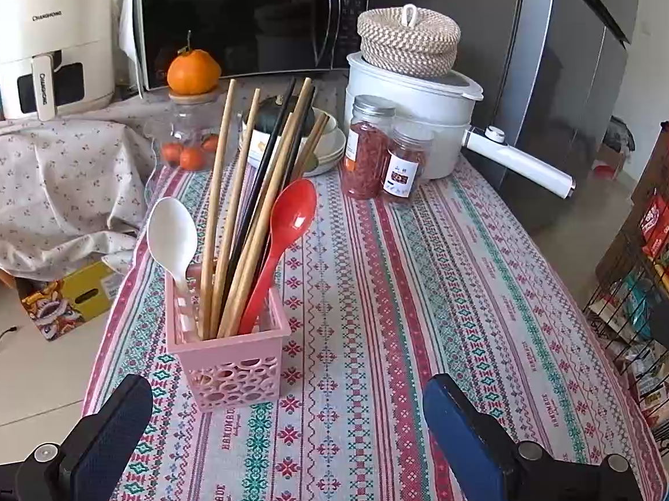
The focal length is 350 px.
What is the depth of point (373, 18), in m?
0.42
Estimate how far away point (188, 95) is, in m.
0.46
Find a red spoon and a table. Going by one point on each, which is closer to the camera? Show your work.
Red spoon: pixel (286, 238), depth ~ 23.5 cm
Table: pixel (416, 353), depth ~ 32.6 cm
Compare the depths: 23.5 < 32.6
Closer: red spoon
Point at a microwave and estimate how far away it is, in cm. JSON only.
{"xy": [243, 19], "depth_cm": 49.8}
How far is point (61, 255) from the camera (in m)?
0.59
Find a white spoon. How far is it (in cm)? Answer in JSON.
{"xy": [172, 241], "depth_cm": 23.9}
